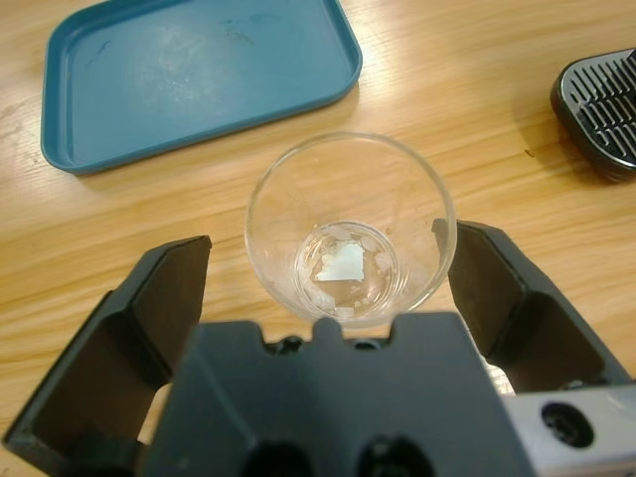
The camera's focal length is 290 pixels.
Prompt: Tell me the distance between the spot at [557, 80] and the spot at [461, 15]. Give it in centimeters.
Response: 10.4 centimetres

Prompt: Check: the spot at [434, 45] nearer than 10 centimetres to camera? Answer yes or no.
Response: no

Prompt: How far is the spot at [197, 42] from the spot at [434, 45]? Give it in centimeters.
Response: 18.9 centimetres

Prompt: Check whether the spot at [557, 80] lies at a greater depth than the spot at [197, 42]. Answer yes or no.
Response: no

Prompt: Which of these is closer to the viewer: the spot at [367, 69] or the spot at [524, 185]?
Response: the spot at [524, 185]

Prompt: Say how far the spot at [367, 69] is from the spot at [36, 275]. Give it in centimeters.
Response: 27.4 centimetres

Prompt: Which is nearest the camera out of the spot at [36, 275] and the spot at [461, 15]?
Response: the spot at [36, 275]

